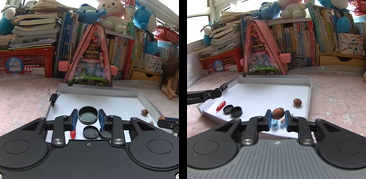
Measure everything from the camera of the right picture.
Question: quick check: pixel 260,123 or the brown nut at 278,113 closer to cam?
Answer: Pixel 260,123

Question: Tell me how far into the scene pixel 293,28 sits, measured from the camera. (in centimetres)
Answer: Around 42cm

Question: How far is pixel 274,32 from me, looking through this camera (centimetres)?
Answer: Around 44cm

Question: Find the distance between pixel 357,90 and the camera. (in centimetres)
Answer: Around 27cm

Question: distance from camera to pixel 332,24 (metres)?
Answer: Around 0.36m

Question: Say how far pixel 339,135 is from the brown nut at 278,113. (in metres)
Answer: Around 0.09m

